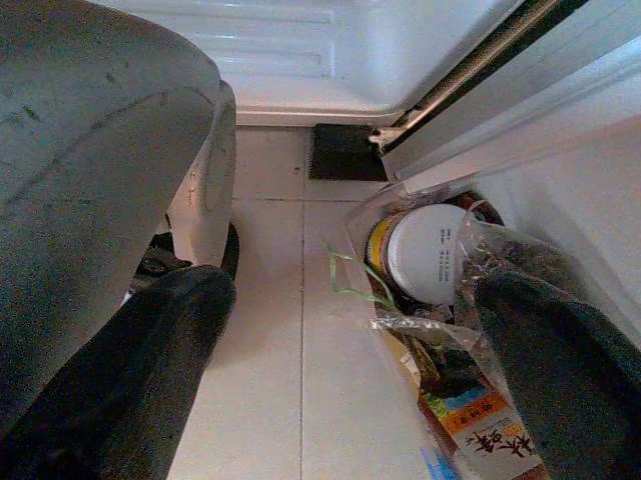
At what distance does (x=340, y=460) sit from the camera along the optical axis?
0.55m

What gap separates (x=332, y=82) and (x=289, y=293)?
11.93 inches

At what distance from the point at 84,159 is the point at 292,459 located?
0.55 metres

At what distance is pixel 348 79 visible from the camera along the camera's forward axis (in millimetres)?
409

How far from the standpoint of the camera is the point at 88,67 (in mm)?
99

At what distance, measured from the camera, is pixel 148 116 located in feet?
0.38

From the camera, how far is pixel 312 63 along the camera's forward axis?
15.44 inches

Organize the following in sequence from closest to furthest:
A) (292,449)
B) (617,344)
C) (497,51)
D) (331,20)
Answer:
1. (617,344)
2. (497,51)
3. (331,20)
4. (292,449)

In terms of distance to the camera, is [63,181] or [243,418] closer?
[63,181]

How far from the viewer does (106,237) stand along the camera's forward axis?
0.10 metres

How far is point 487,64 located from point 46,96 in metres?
0.25

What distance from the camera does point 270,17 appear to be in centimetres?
35.2

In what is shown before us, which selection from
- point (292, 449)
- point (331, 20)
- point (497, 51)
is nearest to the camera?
point (497, 51)

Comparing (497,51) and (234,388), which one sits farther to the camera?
(234,388)

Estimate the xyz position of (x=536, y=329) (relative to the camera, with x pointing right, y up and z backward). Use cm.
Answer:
(4.3, -1.8, -7.9)

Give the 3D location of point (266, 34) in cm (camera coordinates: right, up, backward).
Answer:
(-4.6, 18.3, -36.0)

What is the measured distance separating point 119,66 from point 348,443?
56.0cm

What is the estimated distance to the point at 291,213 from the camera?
59.5 cm

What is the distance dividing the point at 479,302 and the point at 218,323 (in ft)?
0.22

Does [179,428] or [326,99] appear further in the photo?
[326,99]

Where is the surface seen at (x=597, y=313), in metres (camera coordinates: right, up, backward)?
(0.051, -0.014, -0.074)

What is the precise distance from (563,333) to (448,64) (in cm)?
26.8

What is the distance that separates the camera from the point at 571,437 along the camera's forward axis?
7.1 cm
